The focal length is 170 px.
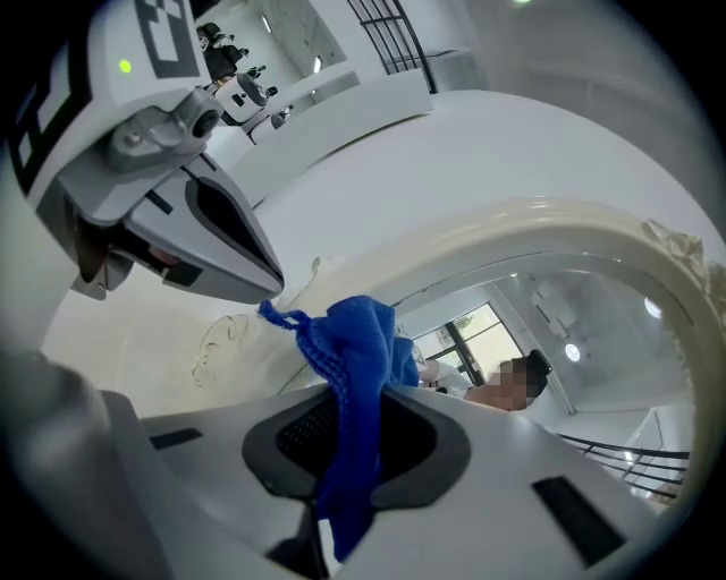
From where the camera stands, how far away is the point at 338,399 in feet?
0.27

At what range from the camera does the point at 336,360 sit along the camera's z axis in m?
0.09

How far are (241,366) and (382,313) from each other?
167 millimetres

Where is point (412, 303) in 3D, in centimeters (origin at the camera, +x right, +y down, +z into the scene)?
(4.5, 0.8, 15.4)

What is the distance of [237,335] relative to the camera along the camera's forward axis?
0.20m

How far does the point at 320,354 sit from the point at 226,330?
0.707 ft

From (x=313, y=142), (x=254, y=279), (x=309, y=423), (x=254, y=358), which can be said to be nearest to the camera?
(x=309, y=423)

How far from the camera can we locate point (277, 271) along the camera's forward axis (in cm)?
11.9

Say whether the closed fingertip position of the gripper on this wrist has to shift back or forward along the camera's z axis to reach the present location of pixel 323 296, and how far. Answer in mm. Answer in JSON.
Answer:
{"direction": "forward", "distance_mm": 44}

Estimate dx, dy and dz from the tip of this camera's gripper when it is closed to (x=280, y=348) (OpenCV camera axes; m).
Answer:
(-0.069, -0.003, 0.039)

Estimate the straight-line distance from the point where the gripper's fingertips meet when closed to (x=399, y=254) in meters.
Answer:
0.10

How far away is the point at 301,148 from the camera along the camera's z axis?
0.64 metres

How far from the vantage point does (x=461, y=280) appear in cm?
14.2

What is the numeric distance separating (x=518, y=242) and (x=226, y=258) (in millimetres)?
204

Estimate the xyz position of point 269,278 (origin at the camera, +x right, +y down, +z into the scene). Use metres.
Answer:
(-0.063, -0.011, 0.107)

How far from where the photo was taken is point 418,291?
0.14 metres

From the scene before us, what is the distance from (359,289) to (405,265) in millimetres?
41

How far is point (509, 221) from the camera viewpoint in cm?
10.9

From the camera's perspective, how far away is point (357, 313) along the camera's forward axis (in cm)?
9.6

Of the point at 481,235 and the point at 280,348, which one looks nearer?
the point at 481,235

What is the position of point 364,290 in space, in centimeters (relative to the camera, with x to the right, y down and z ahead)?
(0.1, -0.3, 13.5)

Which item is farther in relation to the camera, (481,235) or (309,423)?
(481,235)

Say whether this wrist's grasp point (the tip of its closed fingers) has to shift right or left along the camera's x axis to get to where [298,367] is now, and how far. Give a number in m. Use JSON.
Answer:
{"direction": "left", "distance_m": 0.055}

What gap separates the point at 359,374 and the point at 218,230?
106 millimetres

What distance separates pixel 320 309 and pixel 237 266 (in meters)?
0.08

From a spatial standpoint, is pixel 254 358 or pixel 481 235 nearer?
pixel 481 235

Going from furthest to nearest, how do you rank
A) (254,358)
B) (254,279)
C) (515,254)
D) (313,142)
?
1. (313,142)
2. (254,358)
3. (515,254)
4. (254,279)
